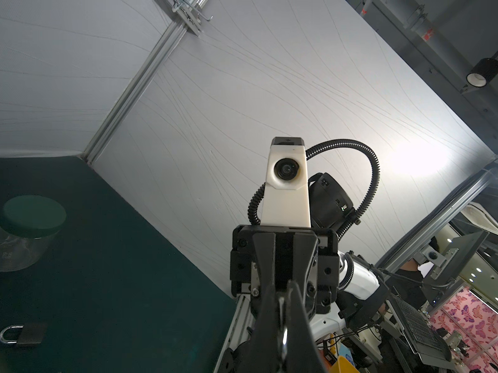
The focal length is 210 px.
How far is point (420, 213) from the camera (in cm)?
70.7
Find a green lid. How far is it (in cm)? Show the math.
Location: (31, 216)
Edge pixels: (31, 195), (31, 237)
Span in the image = 237 − 195 = 42 px
True span ≈ 7.8 cm
Distance from the camera = focal length × true span ÷ span in the image = 210 × 7.8 ÷ 42 = 39.0 cm
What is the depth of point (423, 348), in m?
0.60
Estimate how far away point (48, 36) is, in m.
0.45
